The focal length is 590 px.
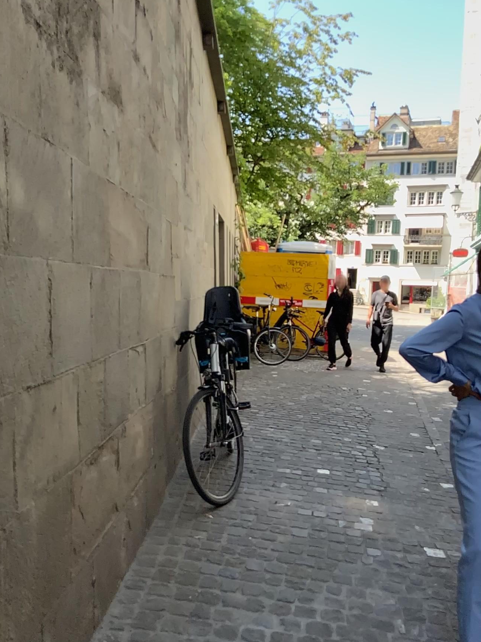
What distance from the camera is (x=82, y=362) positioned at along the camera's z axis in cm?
207

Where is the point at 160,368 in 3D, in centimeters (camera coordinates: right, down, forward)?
(-49, 29, 364)

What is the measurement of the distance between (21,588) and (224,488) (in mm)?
2284

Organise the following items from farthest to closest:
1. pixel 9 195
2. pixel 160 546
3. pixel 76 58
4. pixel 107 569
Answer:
pixel 160 546, pixel 107 569, pixel 76 58, pixel 9 195

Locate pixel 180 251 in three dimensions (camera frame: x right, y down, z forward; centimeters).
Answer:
(-45, -52, 444)

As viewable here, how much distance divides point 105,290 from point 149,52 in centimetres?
157

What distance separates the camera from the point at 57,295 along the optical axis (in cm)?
184

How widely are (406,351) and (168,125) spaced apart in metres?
2.54

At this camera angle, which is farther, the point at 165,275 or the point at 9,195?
the point at 165,275

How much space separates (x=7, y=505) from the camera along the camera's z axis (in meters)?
1.52

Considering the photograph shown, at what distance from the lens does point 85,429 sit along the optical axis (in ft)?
6.92

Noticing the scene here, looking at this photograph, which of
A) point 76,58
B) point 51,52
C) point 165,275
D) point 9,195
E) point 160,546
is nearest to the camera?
point 9,195

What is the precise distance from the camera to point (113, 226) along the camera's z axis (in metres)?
2.46

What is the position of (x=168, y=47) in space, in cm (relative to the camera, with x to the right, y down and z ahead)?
(-47, -180, 388)

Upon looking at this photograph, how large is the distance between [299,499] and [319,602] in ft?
4.02

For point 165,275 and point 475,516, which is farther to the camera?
point 165,275

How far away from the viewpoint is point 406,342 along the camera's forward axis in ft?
7.00

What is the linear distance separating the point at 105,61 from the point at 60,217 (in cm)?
87

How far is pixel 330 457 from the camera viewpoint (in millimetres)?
4741

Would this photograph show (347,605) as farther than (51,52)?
Yes

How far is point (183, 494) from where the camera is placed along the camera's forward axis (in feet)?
12.0

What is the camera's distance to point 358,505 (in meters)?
3.72

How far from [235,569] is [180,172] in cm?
287
